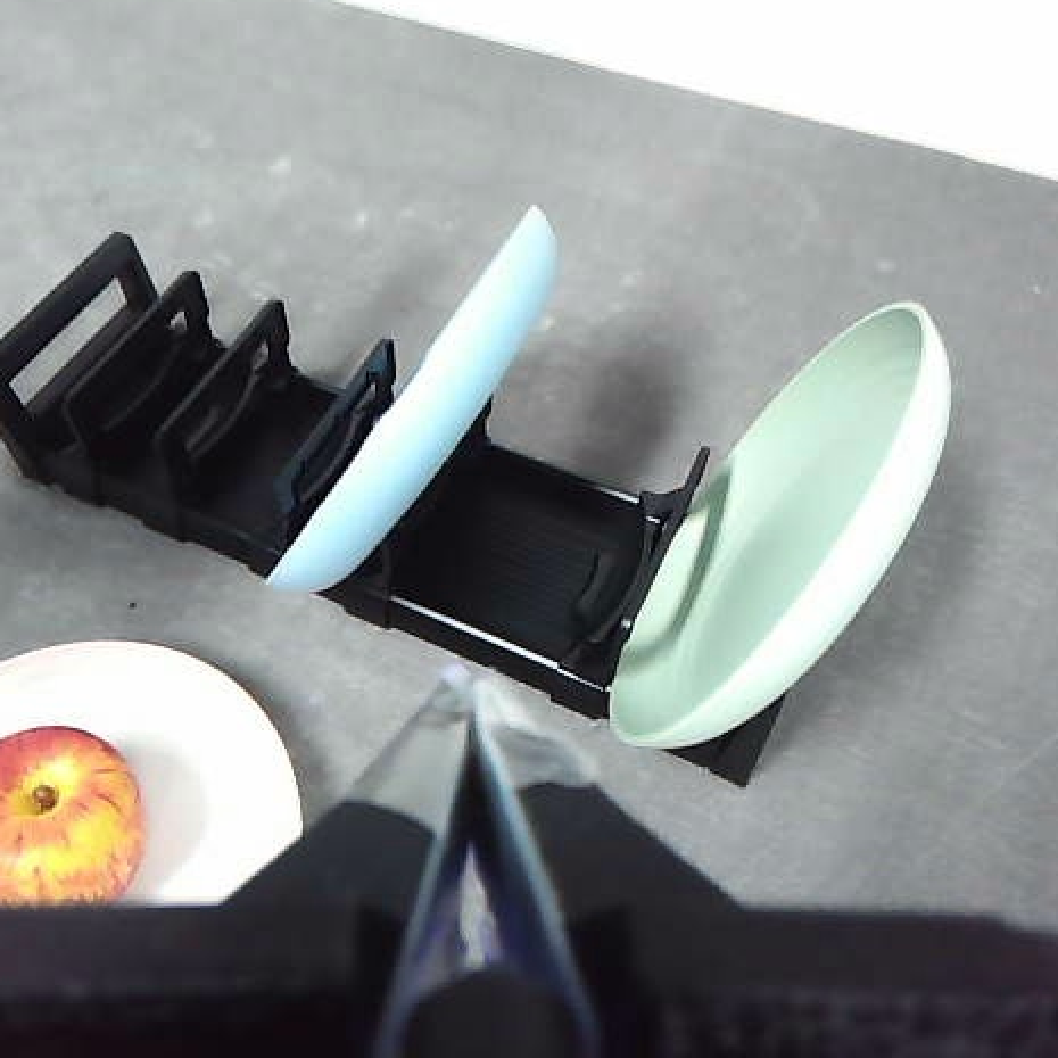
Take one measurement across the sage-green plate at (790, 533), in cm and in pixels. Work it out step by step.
Actual span ≈ 17.1 cm
Edges: (639, 742), (936, 333)
Apparent span = √((936 − 639)² + (742 − 333)²) = 505 px
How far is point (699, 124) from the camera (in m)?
0.720
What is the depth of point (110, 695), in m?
0.460
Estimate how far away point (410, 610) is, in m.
0.477
